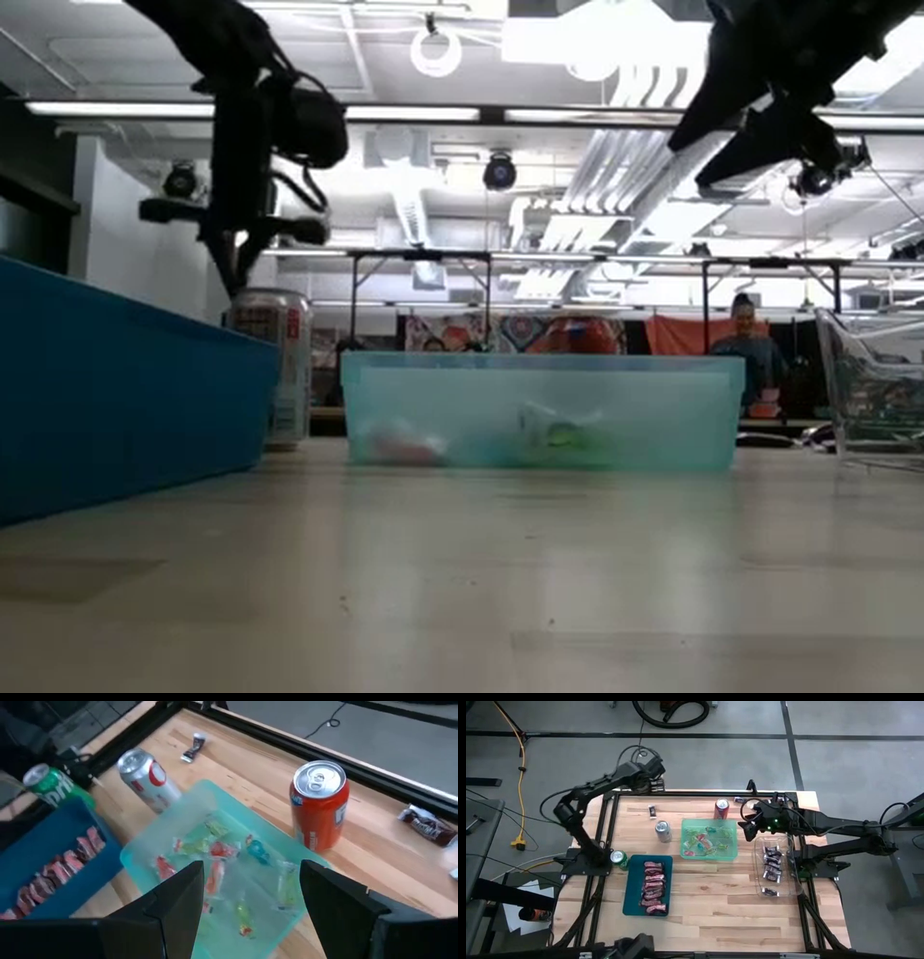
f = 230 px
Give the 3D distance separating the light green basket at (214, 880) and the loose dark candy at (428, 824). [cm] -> 29.6 centimetres
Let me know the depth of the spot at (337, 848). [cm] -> 33.2 centimetres
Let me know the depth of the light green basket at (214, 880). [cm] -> 34.8 centimetres
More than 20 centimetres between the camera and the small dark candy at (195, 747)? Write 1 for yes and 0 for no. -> 1
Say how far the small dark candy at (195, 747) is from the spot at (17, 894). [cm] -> 47.4 centimetres
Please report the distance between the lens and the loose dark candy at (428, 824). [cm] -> 29.7 centimetres
